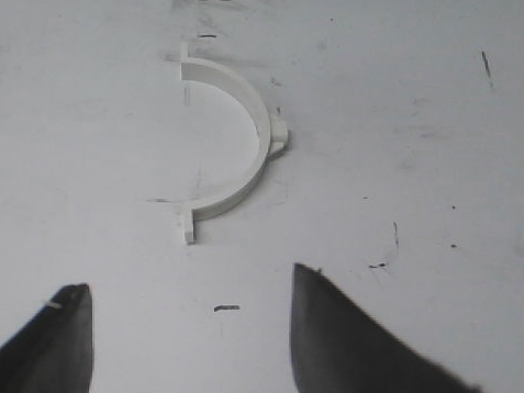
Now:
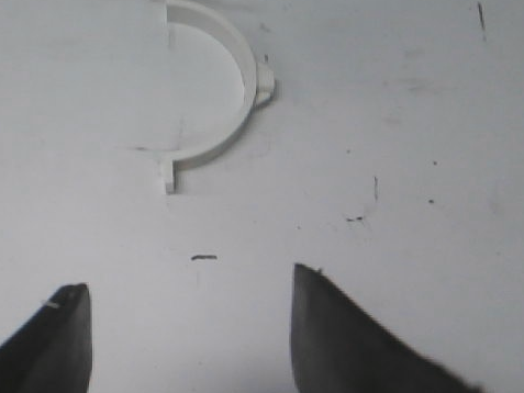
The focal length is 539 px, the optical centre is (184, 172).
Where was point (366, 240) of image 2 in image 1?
[388, 287]
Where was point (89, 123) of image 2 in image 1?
[109, 177]
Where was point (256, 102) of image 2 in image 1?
[271, 152]
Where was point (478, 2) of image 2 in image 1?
[482, 51]
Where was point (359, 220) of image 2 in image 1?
[382, 266]
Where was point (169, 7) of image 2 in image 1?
[184, 66]
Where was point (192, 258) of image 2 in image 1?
[215, 309]
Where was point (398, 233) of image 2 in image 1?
[420, 278]
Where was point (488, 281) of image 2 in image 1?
[516, 326]
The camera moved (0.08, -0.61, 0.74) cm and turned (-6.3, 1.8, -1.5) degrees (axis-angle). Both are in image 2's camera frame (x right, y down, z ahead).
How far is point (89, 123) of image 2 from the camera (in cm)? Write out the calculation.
Match in image 1: (109, 177)
Lens distortion: small
Without the rotation = (109, 177) rotated by (6.3, -1.8, 1.5) degrees = (92, 115)
Parallax in y = 115 - 123 = -8 px, too small to triangulate
Depth ≈ 36.0 cm
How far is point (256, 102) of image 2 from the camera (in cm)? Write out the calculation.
Match in image 1: (271, 152)
Lens distortion: small
Without the rotation = (271, 152) rotated by (6.3, -1.8, 1.5) degrees = (256, 94)
Parallax in y = 94 - 102 = -8 px, too small to triangulate
Depth ≈ 36.3 cm
